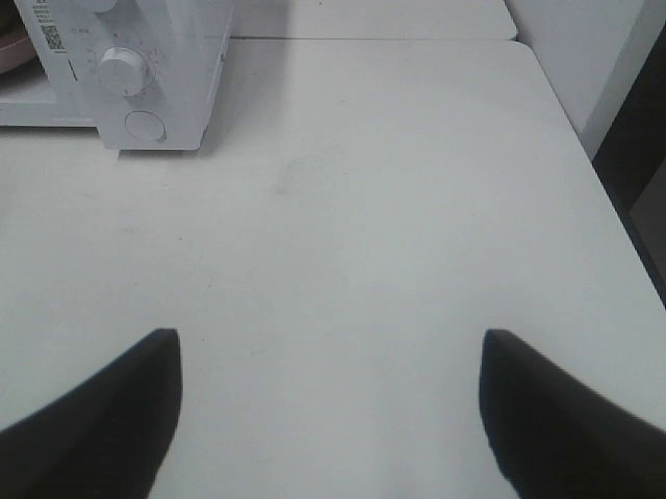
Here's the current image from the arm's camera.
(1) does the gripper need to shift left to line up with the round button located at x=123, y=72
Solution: yes
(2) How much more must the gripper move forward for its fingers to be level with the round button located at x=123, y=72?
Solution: 35.1 cm
